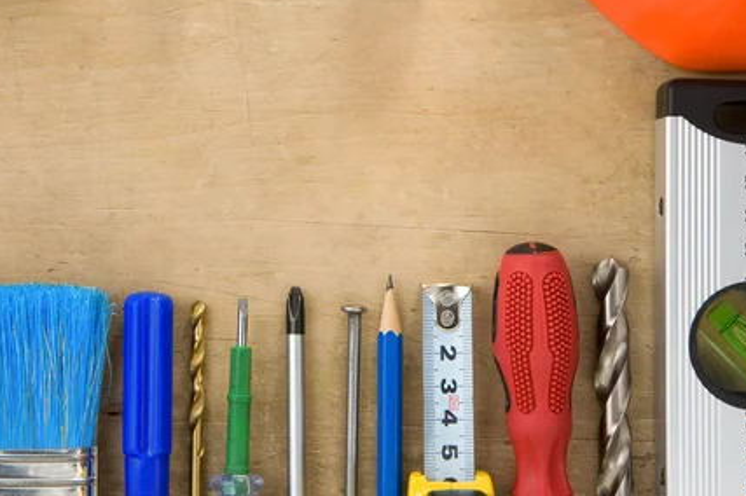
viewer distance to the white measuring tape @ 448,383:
57 cm
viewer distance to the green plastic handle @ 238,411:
57 cm
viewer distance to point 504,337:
56 cm
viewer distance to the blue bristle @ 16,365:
55 cm
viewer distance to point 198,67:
59 cm
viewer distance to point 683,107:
57 cm
